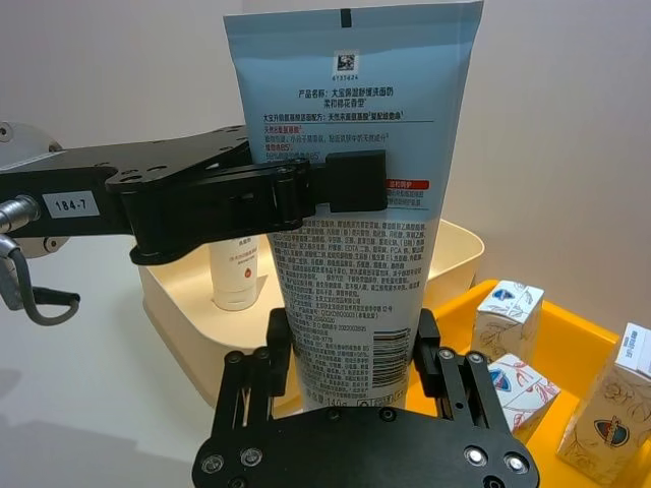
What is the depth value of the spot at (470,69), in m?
That's 0.441 m.
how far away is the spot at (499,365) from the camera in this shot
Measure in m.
Depth: 0.239 m.
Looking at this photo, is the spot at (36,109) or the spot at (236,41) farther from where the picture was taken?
That would be the spot at (36,109).
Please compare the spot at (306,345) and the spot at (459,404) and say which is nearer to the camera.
Closer: the spot at (459,404)
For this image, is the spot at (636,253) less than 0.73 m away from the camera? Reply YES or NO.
YES
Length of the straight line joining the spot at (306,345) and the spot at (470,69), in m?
I'd say 0.404 m.
